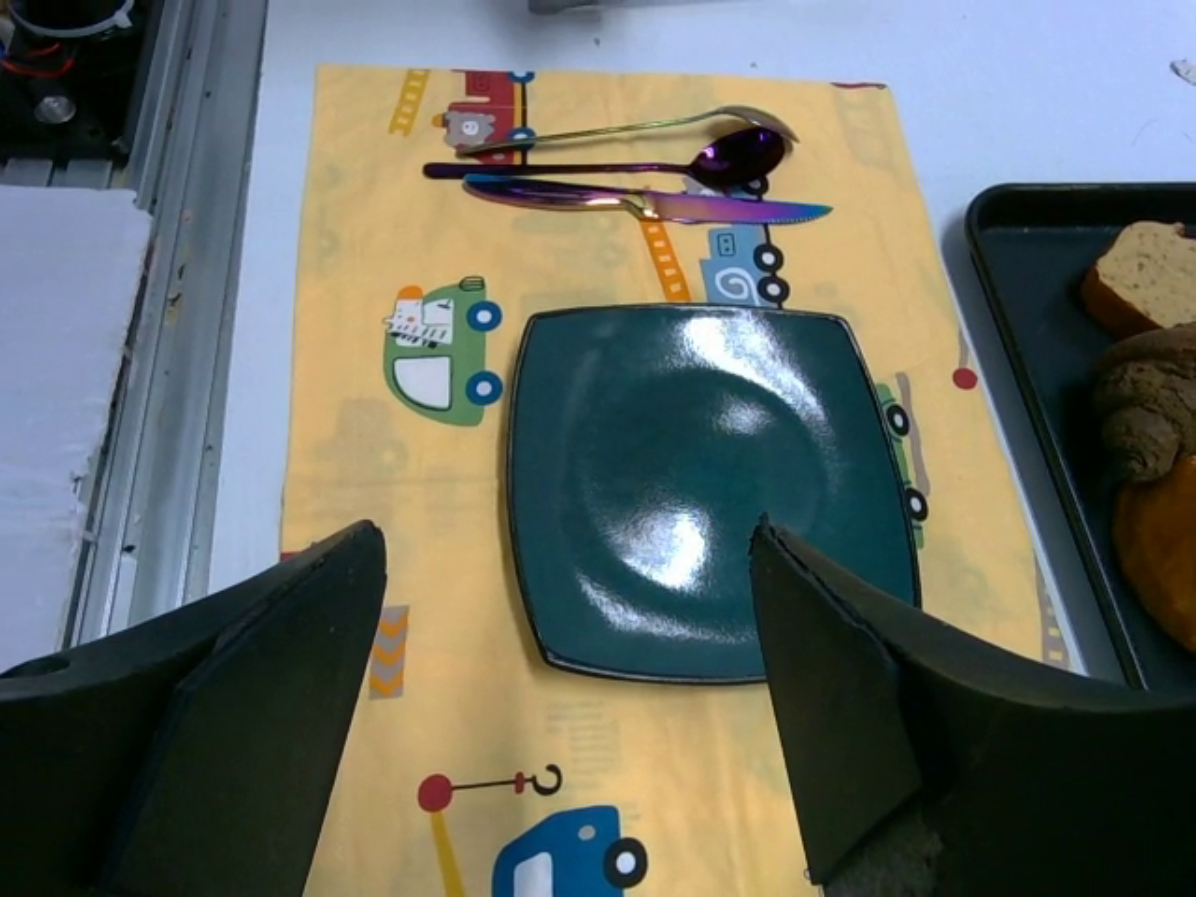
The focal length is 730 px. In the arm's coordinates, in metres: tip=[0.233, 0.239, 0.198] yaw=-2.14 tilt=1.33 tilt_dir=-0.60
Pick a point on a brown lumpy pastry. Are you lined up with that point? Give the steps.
Brown lumpy pastry: at (1144, 393)
Where the gripper would land if it went straight down: (526, 677)
Offset right in the image ≈ 0.290 m
Offset up in the image ≈ 0.132 m
Image right, in the arm's axes = (cos(yaw), sin(yaw)) = (cos(-2.14), sin(-2.14)) = (-0.539, -0.842)
Image up, in the arm's axes = (-sin(yaw), cos(yaw)) = (0.842, -0.539)
Move = offset right × image right + offset up × image up = 0.290 × (-0.539, -0.842) + 0.132 × (0.842, -0.539) = (-0.045, -0.315) m
Goal = tip + move = (0.233, 0.239) + (-0.045, -0.315) = (0.188, -0.076) m
Distance to move = √((-0.045)² + (-0.315)²) = 0.318 m
Lined up (within 0.02 m)? 0.318 ≥ 0.02, so no
